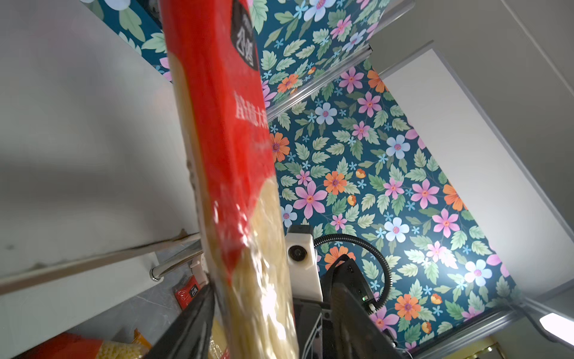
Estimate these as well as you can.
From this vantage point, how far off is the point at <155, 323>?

46 centimeters.

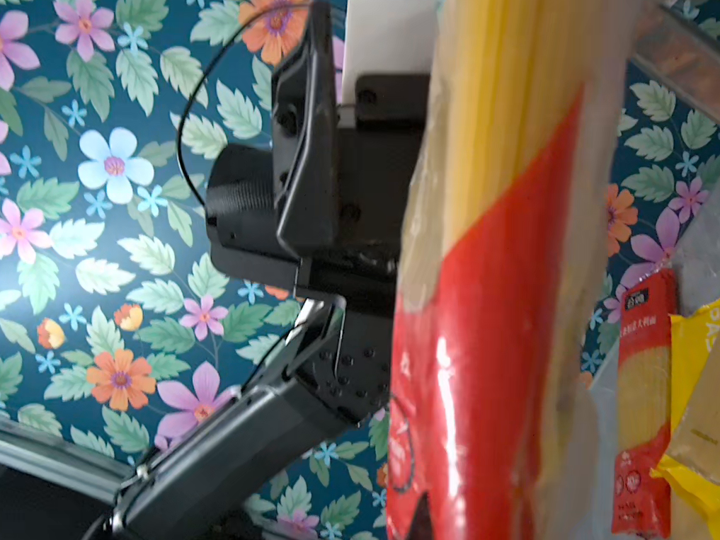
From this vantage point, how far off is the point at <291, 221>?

18 centimeters.

